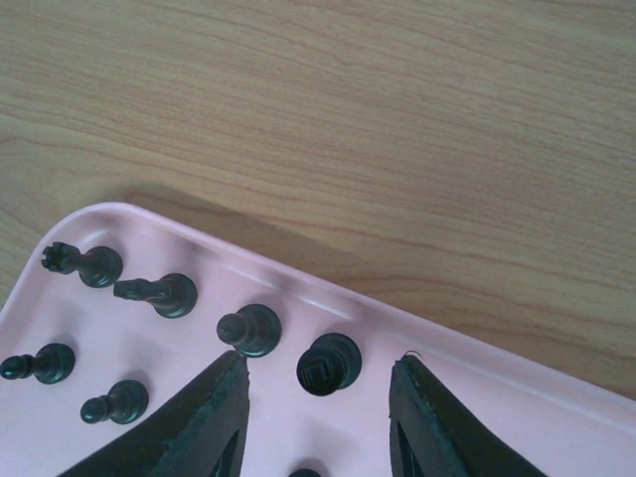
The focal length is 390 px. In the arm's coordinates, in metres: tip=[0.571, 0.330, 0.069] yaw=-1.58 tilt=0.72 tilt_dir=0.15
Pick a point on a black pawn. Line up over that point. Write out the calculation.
Black pawn: pixel (252, 330)
Spot straight below the gripper: (330, 371)
Offset right in the picture ≈ -0.028 m
Offset up in the picture ≈ 0.012 m
Picture right, in the arm's axes = (cos(yaw), sin(yaw)) = (cos(-1.58), sin(-1.58)) = (-0.009, -1.000)
Picture up, in the arm's axes = (-sin(yaw), cos(yaw)) = (1.000, -0.009)
Move = offset right × picture right + offset up × picture up = -0.028 × (-0.009, -1.000) + 0.012 × (1.000, -0.009) = (0.012, 0.028) m
Target = tip + move = (0.571, 0.330) + (0.012, 0.028) = (0.583, 0.358) m
Length of the move = √(0.012² + 0.028²) = 0.030 m
Lined up before the move (within 0.02 m)? 0.030 ≥ 0.02, so no
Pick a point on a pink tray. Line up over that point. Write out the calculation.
Pink tray: pixel (572, 427)
Spot straight below the gripper: (330, 371)
Offset right in the picture ≈ 0.076 m
Offset up in the picture ≈ -0.019 m
Picture right, in the arm's axes = (cos(yaw), sin(yaw)) = (cos(-1.58), sin(-1.58)) = (-0.009, -1.000)
Picture up, in the arm's axes = (-sin(yaw), cos(yaw)) = (1.000, -0.009)
Move = offset right × picture right + offset up × picture up = 0.076 × (-0.009, -1.000) + (-0.019) × (1.000, -0.009) = (-0.020, -0.076) m
Target = tip + move = (0.571, 0.330) + (-0.020, -0.076) = (0.551, 0.254) m
Length of the move = √((-0.020)² + (-0.076)²) = 0.079 m
Lined up before the move (within 0.02 m)? 0.079 ≥ 0.02, so no
